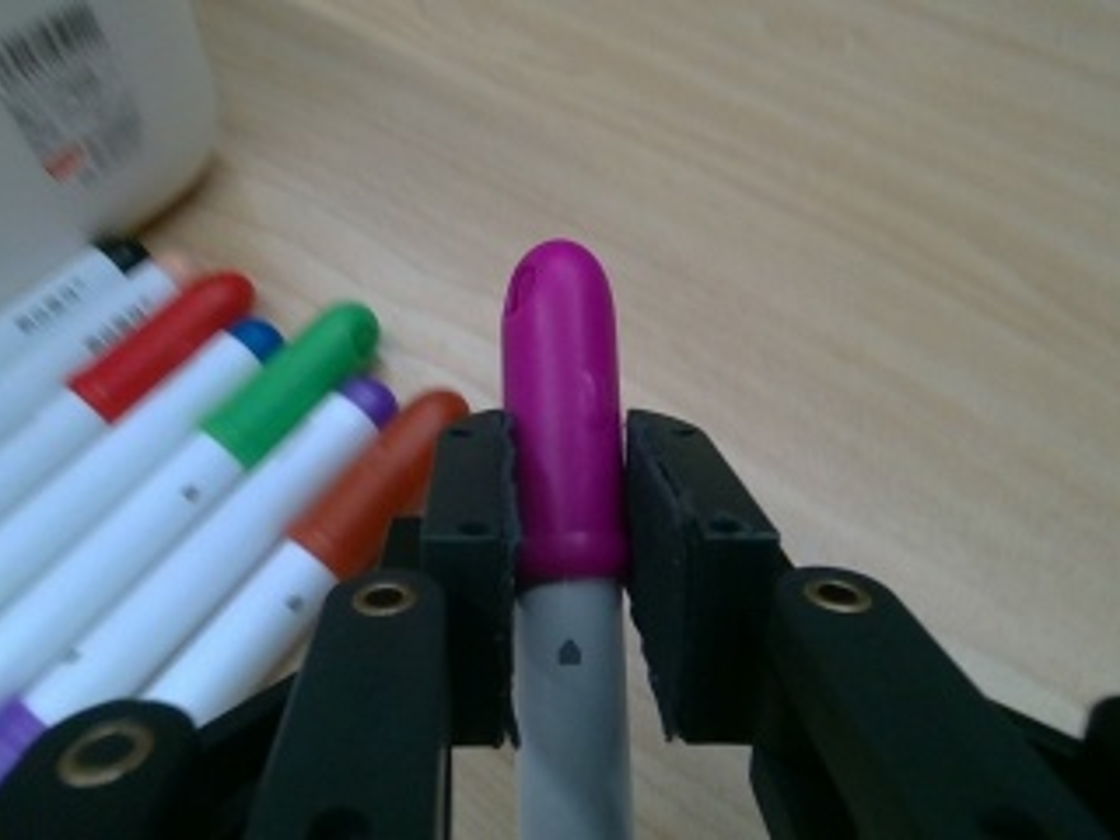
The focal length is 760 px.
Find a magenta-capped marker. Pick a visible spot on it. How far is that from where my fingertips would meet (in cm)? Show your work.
Where the fingertips would meet: pixel (562, 464), depth ≈ 11.2 cm
Magenta-capped marker: pixel (558, 306), depth ≈ 10.8 cm
Ahead = object depth − fingertip depth = 10.8 − 11.2 = -0.4 cm
Right of the fingertips ≈ -0.1 cm
Down from the fingertips ≈ -2.3 cm
Total distance = √(ahead² + right² + down²) = √((-0.4)² + (-0.1)² + (-2.3)²) = 2.3 cm
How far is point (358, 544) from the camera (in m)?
0.148
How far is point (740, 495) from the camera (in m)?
0.079
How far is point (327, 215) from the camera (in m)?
0.215
